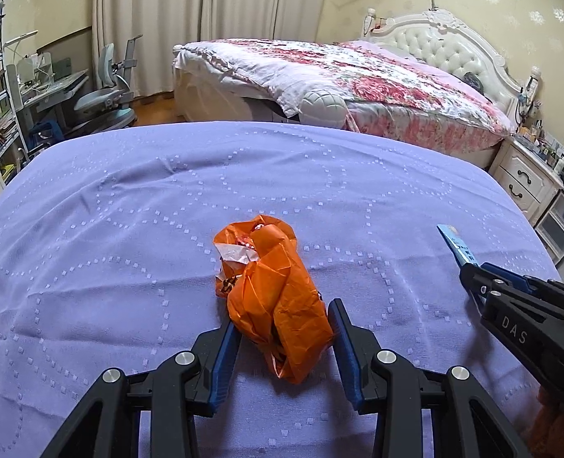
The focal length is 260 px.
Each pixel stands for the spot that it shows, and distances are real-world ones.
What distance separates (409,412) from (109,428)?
0.08m

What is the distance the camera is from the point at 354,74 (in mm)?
611

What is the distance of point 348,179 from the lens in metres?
0.23

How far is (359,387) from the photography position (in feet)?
0.20

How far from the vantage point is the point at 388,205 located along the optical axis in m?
0.21

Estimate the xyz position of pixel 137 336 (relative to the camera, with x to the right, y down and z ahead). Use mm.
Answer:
(-78, 56, 112)

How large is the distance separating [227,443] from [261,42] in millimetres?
1736

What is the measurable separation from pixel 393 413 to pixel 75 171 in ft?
1.08

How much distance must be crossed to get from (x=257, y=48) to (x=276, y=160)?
1015mm

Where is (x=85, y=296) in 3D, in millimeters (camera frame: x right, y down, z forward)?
(-123, 40, 121)

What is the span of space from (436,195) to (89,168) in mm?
375

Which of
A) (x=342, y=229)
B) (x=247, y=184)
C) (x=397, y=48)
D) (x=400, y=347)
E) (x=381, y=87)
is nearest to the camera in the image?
(x=400, y=347)

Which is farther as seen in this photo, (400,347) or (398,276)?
(398,276)

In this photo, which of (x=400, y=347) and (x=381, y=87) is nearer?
(x=400, y=347)

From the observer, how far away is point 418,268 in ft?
0.54

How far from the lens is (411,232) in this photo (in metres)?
0.19

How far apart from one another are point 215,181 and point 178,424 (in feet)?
0.63

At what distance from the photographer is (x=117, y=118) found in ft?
5.18

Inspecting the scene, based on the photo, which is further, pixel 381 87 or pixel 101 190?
pixel 381 87

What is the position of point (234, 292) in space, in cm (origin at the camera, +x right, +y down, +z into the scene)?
(-1.9, 2.5, 9.9)

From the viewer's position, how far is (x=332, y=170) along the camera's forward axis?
24.1cm

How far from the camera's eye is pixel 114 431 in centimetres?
3.8

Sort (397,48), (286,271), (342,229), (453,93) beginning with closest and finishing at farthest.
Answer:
(286,271) → (342,229) → (453,93) → (397,48)
